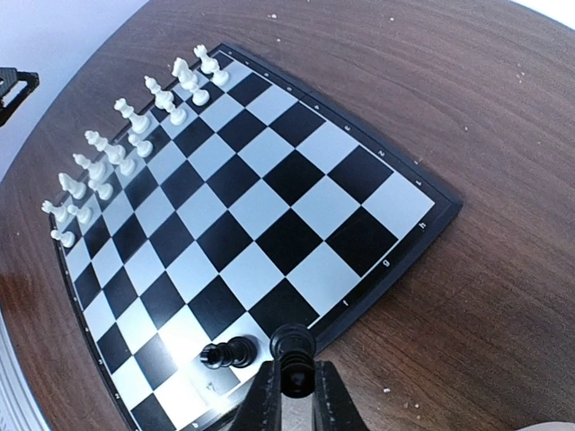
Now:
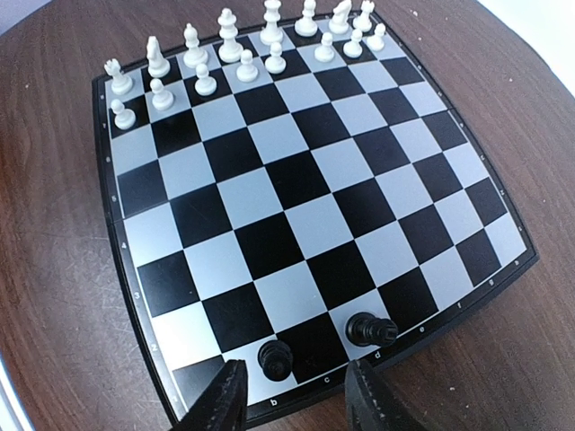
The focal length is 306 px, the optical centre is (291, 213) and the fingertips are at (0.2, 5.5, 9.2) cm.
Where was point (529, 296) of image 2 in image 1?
[474, 252]
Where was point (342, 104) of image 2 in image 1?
[196, 155]
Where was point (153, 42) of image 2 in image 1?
[62, 178]
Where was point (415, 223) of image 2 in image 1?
[273, 236]
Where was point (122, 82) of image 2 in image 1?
[59, 213]
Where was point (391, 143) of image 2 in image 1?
[239, 167]
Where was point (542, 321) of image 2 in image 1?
[506, 275]
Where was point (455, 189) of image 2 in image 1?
[316, 179]
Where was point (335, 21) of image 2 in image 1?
[182, 81]
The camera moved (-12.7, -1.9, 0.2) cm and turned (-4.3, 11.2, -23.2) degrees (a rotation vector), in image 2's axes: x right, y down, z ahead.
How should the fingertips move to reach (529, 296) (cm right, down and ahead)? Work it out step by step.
Match in image 1: (474, 252)
Lens distortion: too large to triangulate
Depth ~ 18.8 cm
Right of the camera ~ 19.2 cm
Down from the camera ~ 6.7 cm
Offset = (right, down, depth) - fingertips = (19.2, 6.7, 18.8) - (0.2, 5.5, 9.2) = (19.0, 1.2, 9.6) cm
Is that point where the fingertips would close? no
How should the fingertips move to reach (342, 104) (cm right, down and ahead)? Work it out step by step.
Match in image 1: (196, 155)
Lens distortion: small
Without the rotation = (196, 155) rotated by (4.3, -11.2, 23.2) degrees = (164, 77)
Shift in x = 164 - 342 = -178 px
Pixels from centre = 164 - 291 = -127 px
Depth = (focal length * move right - pixels from centre * move ahead) / shift = (306 * (-12.7) - (-127) * 0.2) / (-178) = (-3886.2 - (-25.4)) / (-178) = -3860.8 / (-178) = 21.7 cm
Right of the camera ~ 3.8 cm
Down from the camera ~ -8.2 cm
Offset = (right, down, depth) - fingertips = (3.8, -8.2, 21.7) - (0.2, 5.5, 9.2) = (3.6, -13.7, 12.5) cm
Is that point where the fingertips would close? no
